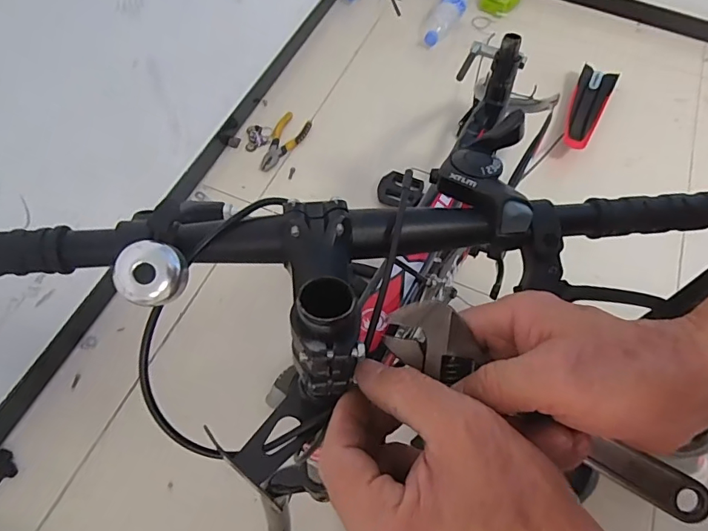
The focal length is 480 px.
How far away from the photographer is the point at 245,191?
0.93 m

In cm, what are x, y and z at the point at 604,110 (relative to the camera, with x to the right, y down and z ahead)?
(58.1, -35.9, 109.6)

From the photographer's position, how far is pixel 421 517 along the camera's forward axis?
19.1 cm

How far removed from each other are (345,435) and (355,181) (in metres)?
0.79

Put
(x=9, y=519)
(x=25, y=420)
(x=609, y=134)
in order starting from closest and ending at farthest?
(x=9, y=519) < (x=25, y=420) < (x=609, y=134)

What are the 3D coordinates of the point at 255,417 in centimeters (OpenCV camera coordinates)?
(-16.4, 25.3, 80.1)

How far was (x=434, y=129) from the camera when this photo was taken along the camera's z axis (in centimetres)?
106.1

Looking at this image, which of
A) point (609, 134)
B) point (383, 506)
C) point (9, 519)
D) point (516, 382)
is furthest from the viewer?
point (609, 134)

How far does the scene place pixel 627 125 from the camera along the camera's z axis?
1.09m

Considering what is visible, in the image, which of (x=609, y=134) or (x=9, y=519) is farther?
(x=609, y=134)

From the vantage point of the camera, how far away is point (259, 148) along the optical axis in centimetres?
98.6

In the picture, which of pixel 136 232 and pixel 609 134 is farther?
pixel 609 134

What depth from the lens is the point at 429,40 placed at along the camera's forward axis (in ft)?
3.70

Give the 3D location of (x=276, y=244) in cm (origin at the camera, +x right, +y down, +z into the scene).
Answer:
(-4.5, -1.2, 28.0)

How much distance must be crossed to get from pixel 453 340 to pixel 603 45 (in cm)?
123.6

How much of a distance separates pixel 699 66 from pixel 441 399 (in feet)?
4.53

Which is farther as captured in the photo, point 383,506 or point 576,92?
point 576,92

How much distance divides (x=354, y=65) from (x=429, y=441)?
1.06 metres

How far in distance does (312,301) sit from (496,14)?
1.25m

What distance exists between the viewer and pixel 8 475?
0.69 meters

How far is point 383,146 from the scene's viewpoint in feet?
3.38

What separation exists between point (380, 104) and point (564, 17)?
0.59 meters

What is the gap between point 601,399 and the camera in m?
0.21
